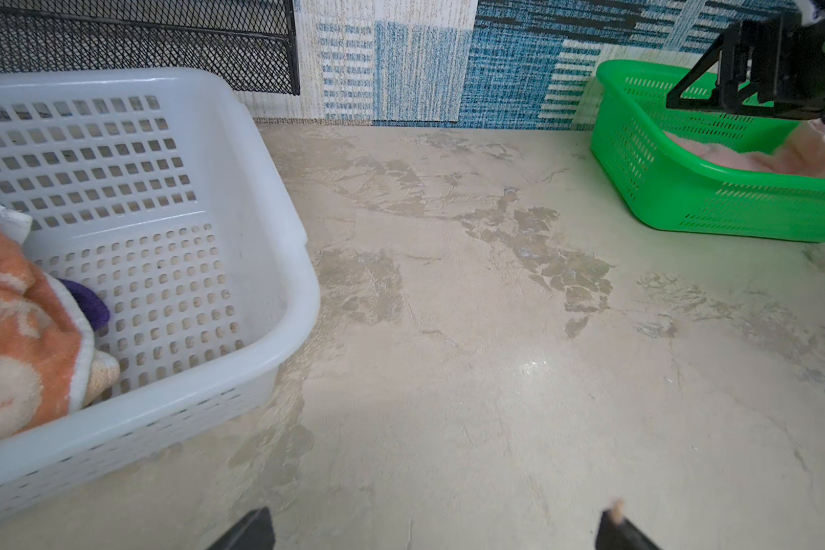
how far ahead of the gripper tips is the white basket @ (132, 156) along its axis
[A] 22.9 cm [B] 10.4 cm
[A] 22.9 cm

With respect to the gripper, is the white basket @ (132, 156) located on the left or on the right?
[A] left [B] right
[A] left

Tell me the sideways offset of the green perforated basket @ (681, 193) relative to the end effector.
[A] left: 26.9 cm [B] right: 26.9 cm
[B] right: 26.9 cm

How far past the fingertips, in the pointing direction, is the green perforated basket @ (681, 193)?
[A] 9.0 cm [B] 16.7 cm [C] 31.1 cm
[C] 31.1 cm

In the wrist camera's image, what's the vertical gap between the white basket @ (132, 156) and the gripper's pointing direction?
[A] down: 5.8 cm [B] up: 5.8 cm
[B] up: 5.8 cm

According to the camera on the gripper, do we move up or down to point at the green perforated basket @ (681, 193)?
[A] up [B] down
[A] up

